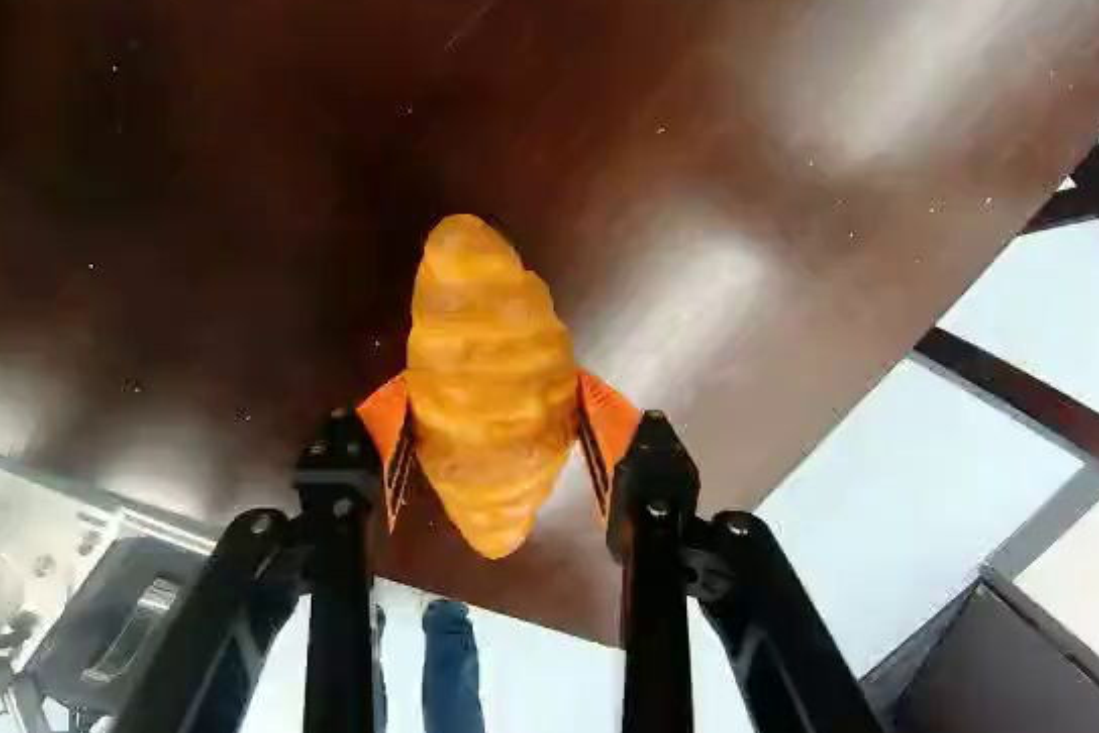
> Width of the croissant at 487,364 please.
About 5.8 centimetres
